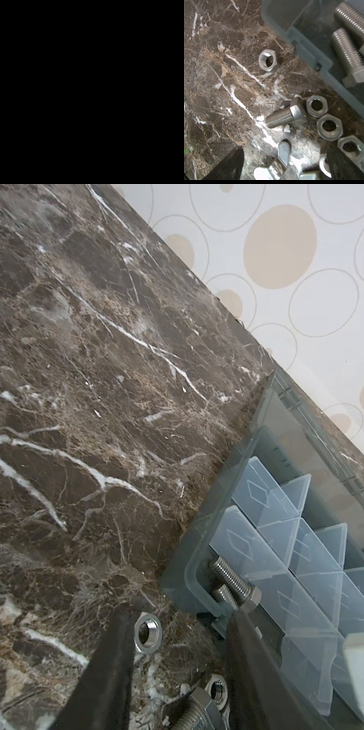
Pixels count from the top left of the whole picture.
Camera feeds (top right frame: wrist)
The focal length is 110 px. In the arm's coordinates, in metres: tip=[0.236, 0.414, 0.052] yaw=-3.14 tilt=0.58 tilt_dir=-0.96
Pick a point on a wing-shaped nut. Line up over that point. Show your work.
Wing-shaped nut: pixel (275, 162)
Spot straight below the gripper: (295, 134)
Gap right in the picture ≈ -0.021 m
Gap up in the picture ≈ -0.028 m
Picture right, in the arm's axes = (cos(yaw), sin(yaw)) = (cos(-3.14), sin(-3.14)) = (-1.000, -0.002)
Picture up, in the arm's axes = (-sin(yaw), cos(yaw)) = (0.002, -1.000)
Move = gap right × picture right + gap up × picture up = -0.021 × (-1.000, -0.002) + (-0.028) × (0.002, -1.000) = (0.021, 0.028) m
Goal = tip + move = (0.236, 0.414) + (0.021, 0.028) = (0.257, 0.442) m
Distance to move = √(0.021² + 0.028²) = 0.035 m
Lined up already (within 0.02 m)? 0.035 ≥ 0.02, so no
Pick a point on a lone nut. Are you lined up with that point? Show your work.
Lone nut: pixel (268, 60)
Spot straight below the gripper: (295, 134)
Gap right in the picture ≈ -0.036 m
Gap up in the picture ≈ 0.087 m
Picture right, in the arm's axes = (cos(yaw), sin(yaw)) = (cos(-3.14), sin(-3.14)) = (-1.000, -0.002)
Picture up, in the arm's axes = (-sin(yaw), cos(yaw)) = (0.002, -1.000)
Move = gap right × picture right + gap up × picture up = -0.036 × (-1.000, -0.002) + 0.087 × (0.002, -1.000) = (0.036, -0.087) m
Goal = tip + move = (0.236, 0.414) + (0.036, -0.087) = (0.272, 0.327) m
Distance to move = √(0.036² + (-0.087)²) = 0.094 m
Lined up (within 0.02 m)? 0.094 ≥ 0.02, so no
